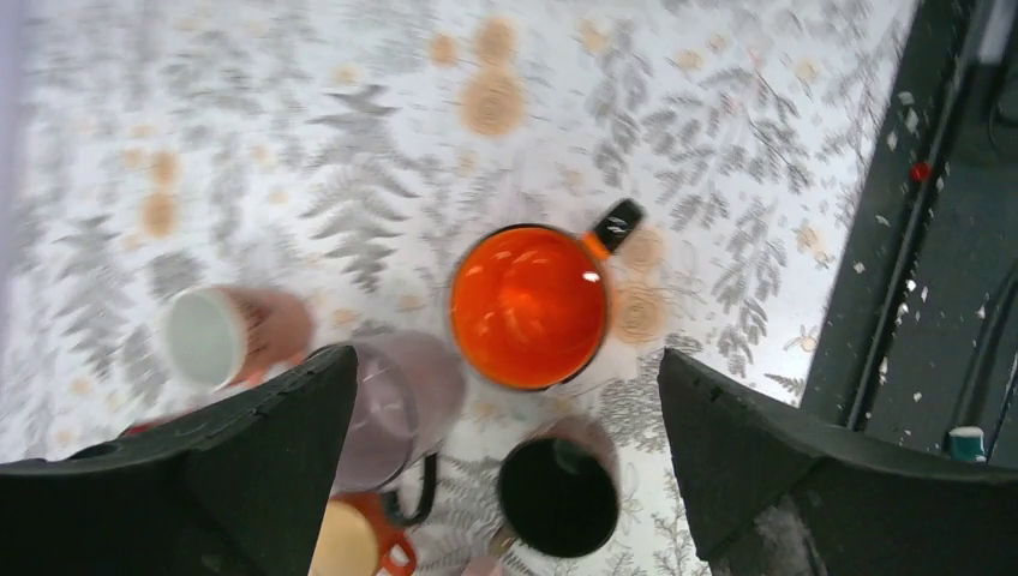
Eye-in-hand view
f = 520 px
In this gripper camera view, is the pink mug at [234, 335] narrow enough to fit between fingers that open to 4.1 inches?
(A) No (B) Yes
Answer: (B)
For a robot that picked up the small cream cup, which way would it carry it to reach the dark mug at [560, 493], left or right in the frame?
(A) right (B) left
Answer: (A)
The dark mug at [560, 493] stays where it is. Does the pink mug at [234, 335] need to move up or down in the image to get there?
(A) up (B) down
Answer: (B)
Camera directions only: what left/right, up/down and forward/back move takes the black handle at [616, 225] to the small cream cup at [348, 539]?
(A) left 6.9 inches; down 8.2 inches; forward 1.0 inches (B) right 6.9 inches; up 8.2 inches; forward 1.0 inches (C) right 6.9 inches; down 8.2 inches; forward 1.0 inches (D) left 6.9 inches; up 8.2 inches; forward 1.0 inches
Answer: (A)
